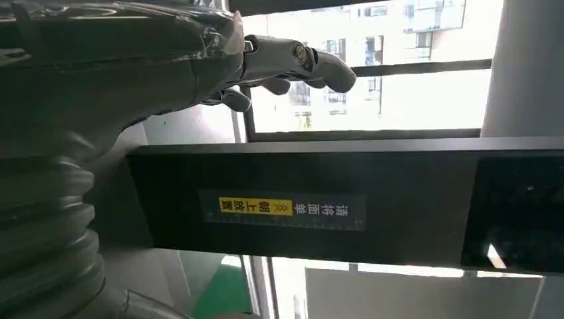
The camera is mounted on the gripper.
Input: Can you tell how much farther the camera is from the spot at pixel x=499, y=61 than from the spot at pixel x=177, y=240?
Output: Around 1244 millimeters deeper.
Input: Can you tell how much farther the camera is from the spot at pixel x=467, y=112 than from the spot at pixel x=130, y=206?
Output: Around 1543 millimeters deeper.
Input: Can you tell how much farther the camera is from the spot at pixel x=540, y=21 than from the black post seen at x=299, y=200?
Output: Around 1223 millimeters deeper.
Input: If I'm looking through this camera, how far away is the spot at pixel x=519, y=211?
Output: That's 264 millimeters.
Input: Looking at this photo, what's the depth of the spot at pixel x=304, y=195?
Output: Around 305 millimeters.
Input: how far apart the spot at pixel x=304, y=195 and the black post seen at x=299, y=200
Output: They're about 8 millimeters apart.
